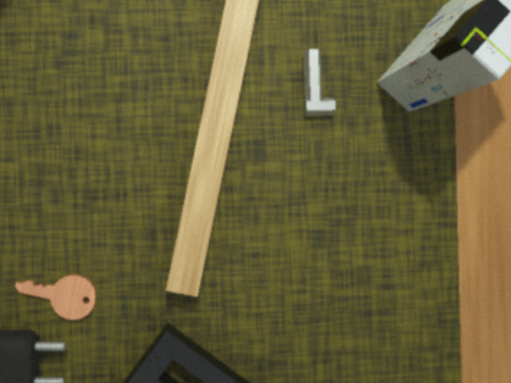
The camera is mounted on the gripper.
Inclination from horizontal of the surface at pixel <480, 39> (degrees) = 0
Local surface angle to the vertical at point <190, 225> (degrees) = 90
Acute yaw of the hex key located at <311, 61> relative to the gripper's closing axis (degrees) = 87
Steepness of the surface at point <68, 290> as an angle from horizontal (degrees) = 0
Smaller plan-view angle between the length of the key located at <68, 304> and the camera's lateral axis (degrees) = 7
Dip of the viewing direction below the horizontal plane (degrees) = 83
